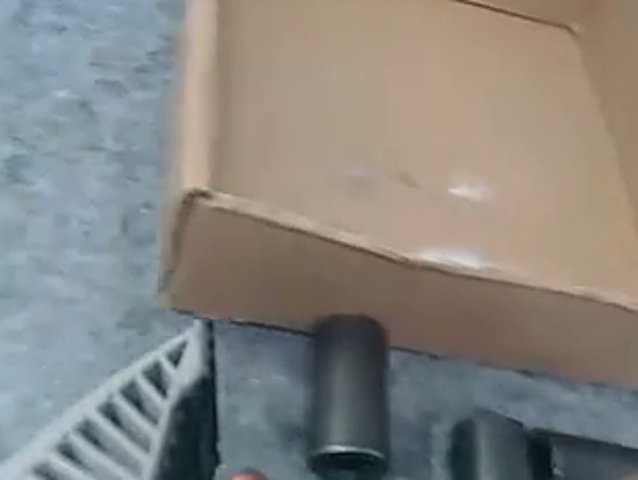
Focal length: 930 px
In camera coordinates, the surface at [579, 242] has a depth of 31cm.
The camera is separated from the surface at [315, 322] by 24cm.
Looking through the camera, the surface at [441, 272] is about 23cm away.
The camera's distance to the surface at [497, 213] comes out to 31cm.
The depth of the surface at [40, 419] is 21cm.
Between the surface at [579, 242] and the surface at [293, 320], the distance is 12cm.
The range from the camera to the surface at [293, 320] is 24cm.
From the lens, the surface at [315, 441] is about 22cm away.
